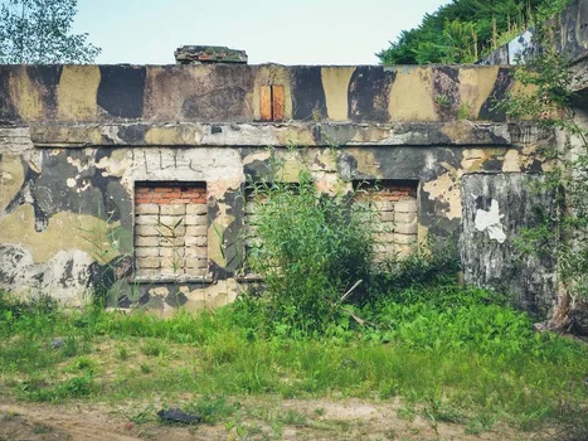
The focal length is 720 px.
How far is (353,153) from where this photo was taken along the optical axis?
8.71 metres

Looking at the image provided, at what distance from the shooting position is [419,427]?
4455 millimetres

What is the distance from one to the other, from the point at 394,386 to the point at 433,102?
179 inches

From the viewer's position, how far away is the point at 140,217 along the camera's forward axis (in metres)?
8.71

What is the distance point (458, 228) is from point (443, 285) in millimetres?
804

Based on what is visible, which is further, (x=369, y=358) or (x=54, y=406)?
(x=369, y=358)

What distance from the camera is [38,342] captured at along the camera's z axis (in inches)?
275

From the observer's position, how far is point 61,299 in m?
8.56

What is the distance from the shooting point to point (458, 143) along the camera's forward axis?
343 inches

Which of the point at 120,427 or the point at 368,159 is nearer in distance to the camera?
the point at 120,427

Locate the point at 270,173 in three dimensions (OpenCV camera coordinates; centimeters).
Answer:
(-29, -57, 865)

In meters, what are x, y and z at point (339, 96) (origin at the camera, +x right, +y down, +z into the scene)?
(0.56, -1.53, 8.84)

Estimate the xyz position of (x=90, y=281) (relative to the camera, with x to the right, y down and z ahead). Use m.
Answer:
(-2.45, 0.73, 8.57)

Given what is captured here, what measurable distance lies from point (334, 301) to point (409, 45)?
15.0 metres

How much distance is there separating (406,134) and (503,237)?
5.55ft

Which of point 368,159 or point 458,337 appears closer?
point 458,337

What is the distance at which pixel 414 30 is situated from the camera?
21.7m

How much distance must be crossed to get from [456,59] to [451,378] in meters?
10.3

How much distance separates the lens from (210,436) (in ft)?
13.8

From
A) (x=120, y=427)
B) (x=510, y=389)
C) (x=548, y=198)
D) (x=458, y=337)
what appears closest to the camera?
(x=120, y=427)

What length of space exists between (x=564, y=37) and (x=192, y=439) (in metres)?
6.28

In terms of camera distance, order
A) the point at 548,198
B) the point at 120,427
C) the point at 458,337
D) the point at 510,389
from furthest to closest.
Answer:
the point at 548,198, the point at 458,337, the point at 510,389, the point at 120,427

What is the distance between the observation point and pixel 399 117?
8.85m
